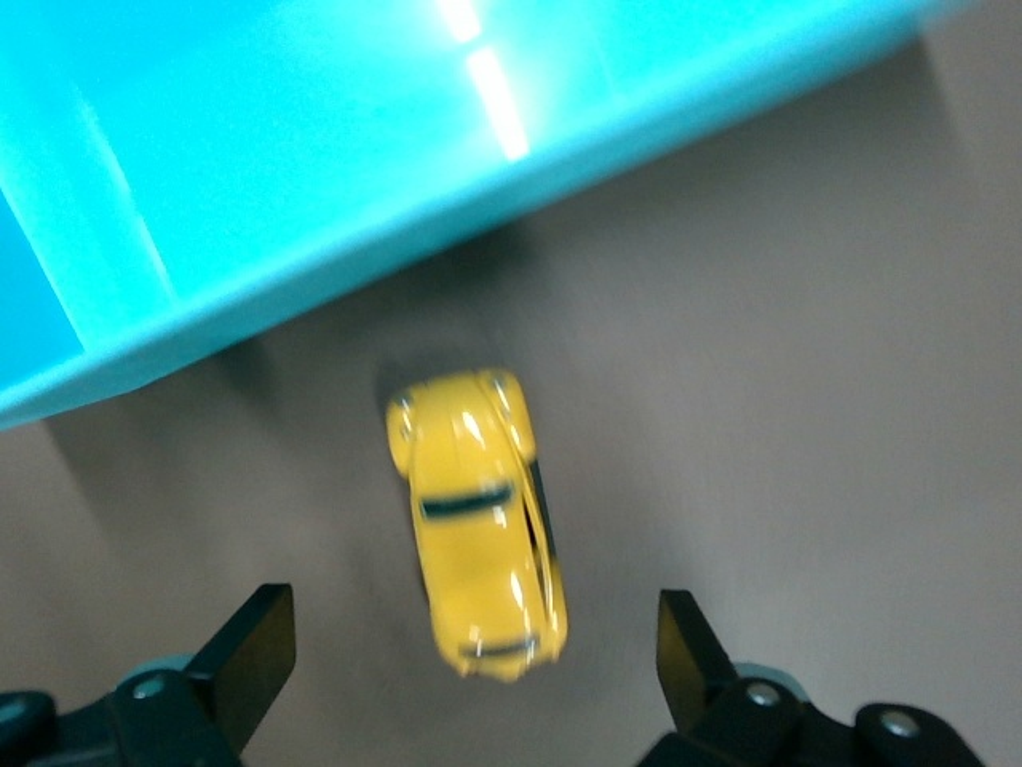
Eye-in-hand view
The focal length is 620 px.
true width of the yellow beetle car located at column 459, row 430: 4.2 centimeters.
